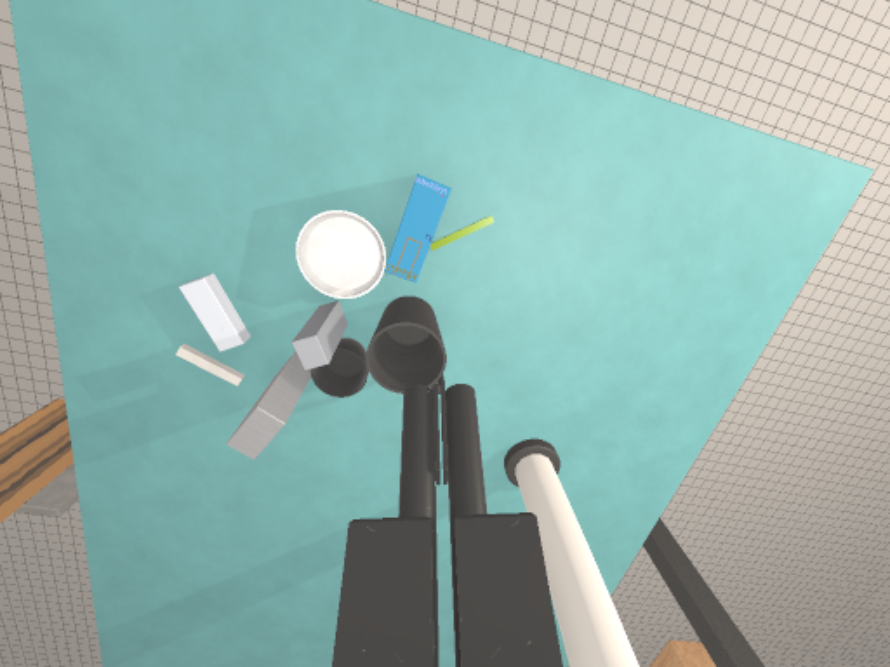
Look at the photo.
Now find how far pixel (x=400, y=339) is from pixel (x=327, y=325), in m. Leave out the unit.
0.120
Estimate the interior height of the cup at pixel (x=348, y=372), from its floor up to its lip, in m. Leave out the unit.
0.045
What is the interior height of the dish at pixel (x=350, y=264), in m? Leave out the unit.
0.013
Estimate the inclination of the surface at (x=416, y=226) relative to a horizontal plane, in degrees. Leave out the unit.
0
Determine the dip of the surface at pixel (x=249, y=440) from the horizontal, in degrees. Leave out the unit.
0
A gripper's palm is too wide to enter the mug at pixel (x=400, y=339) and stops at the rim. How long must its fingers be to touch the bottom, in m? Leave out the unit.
0.115
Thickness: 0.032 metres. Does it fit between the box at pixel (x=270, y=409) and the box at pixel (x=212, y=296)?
yes
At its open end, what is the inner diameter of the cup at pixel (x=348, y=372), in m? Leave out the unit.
0.068
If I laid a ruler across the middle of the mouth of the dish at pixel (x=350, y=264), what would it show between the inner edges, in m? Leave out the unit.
0.103
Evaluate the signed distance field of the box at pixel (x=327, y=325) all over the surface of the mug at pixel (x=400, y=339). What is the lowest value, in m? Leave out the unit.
0.039
